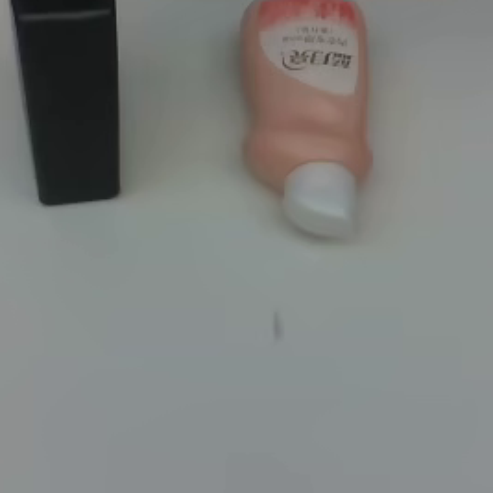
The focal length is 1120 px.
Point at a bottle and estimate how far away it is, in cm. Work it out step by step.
Location: (71, 43)
Endpoints: (11, 13), (114, 3)
Apparent size = √((114 − 11)² + (13 − 3)²) = 103 px
Physical size ≈ 3.4 cm
Distance from the camera = focal length × physical size / apparent size = 1120 × 3.4 / 103 = 37.0 cm
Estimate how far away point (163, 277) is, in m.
0.431
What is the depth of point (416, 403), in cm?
40.8
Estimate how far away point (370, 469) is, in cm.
39.2
